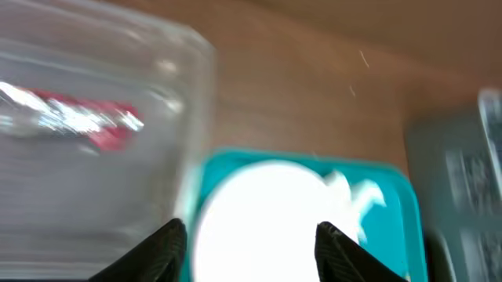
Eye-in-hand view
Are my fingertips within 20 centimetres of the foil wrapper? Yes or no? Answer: No.
